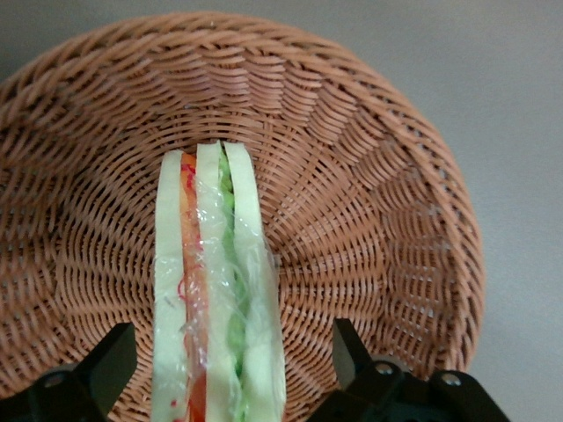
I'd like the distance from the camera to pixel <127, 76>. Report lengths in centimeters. Around 17.0 centimeters.
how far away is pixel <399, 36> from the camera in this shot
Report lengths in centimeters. Around 21.1 centimeters.
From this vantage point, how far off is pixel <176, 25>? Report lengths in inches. Around 6.0 inches.
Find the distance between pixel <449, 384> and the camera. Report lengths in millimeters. Around 98 millimeters.
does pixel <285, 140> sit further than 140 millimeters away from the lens Yes.
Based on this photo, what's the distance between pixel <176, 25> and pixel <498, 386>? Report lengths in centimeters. Around 32.1 centimeters.
